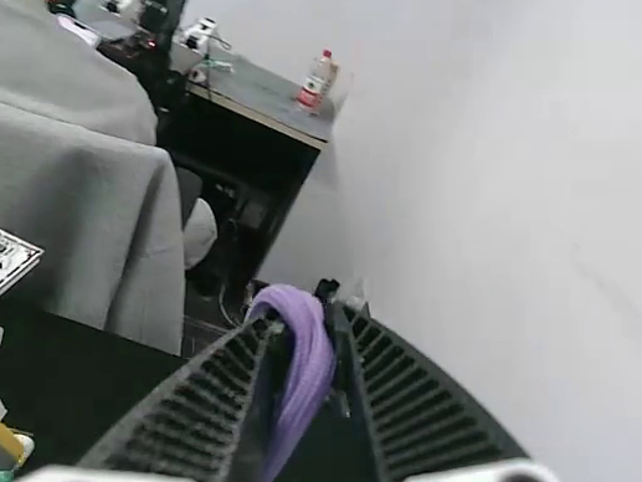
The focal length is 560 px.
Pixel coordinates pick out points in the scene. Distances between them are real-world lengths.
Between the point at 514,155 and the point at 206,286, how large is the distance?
1352mm

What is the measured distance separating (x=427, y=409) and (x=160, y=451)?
0.044 meters

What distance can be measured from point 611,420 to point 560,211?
0.391 metres

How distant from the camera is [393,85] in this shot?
2126mm

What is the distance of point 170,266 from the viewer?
71.0 cm

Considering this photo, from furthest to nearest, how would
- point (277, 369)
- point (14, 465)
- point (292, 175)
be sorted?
point (292, 175) → point (14, 465) → point (277, 369)

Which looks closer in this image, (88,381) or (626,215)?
(88,381)

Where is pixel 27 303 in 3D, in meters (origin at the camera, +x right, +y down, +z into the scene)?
(-0.304, 0.065, 0.602)

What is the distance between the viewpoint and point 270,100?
6.459 ft

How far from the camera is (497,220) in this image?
1.193 metres

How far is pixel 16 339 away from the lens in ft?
1.821

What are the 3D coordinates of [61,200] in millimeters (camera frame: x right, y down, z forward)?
(-274, -43, 605)

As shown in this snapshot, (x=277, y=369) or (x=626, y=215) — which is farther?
(x=626, y=215)

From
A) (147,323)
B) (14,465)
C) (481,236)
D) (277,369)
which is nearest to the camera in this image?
(277,369)

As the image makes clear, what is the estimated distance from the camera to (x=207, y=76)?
1.812m

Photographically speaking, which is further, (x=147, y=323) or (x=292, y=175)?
(x=292, y=175)

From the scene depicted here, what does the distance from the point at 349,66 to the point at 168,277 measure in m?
1.724

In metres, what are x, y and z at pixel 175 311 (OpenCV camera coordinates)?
(-0.186, 0.090, 0.735)

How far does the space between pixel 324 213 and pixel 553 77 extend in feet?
4.097

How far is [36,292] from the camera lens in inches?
25.06

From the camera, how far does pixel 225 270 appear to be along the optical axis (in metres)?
2.289

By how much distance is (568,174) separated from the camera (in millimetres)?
1005

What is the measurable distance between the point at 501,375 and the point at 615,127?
475 millimetres
